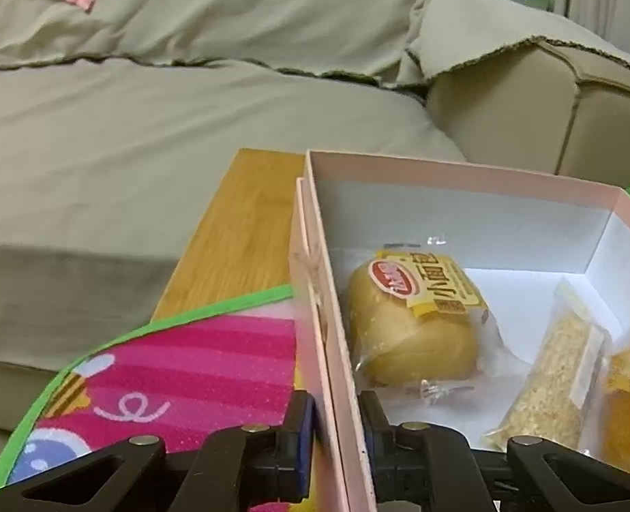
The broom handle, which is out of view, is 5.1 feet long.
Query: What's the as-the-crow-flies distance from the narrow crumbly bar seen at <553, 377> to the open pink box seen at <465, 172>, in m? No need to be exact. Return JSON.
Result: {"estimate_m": 0.11}
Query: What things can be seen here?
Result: Sofa, wooden surface, colorful mat, open box, packaged foods, black gripper.
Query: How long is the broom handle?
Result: 5.1 feet
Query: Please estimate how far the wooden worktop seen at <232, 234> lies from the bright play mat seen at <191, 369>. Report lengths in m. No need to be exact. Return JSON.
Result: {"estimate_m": 0.13}
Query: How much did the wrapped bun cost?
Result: Can't tell from the photo.
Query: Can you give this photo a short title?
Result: Gripper at the Snack Box
